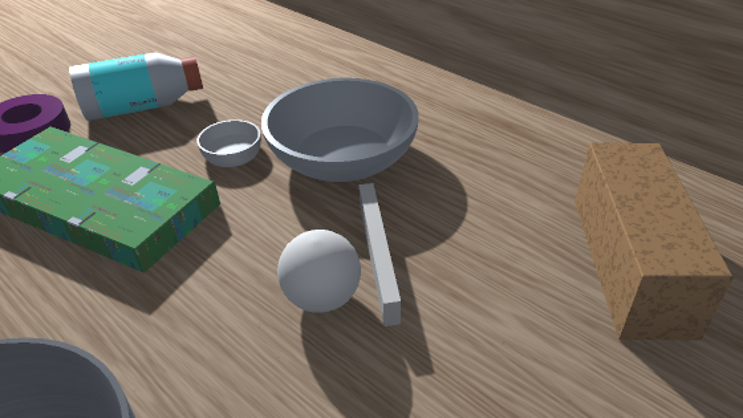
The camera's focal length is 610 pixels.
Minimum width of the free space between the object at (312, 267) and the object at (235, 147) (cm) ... 13.4
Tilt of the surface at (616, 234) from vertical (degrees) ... 0
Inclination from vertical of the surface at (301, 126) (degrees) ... 44
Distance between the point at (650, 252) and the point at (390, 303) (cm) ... 14.8
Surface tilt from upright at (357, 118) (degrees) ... 47
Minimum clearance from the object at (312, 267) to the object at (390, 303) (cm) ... 1.0
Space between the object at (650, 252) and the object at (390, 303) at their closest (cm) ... 12.8
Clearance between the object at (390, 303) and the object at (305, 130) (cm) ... 1.0
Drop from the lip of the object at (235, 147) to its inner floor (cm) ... 1.2
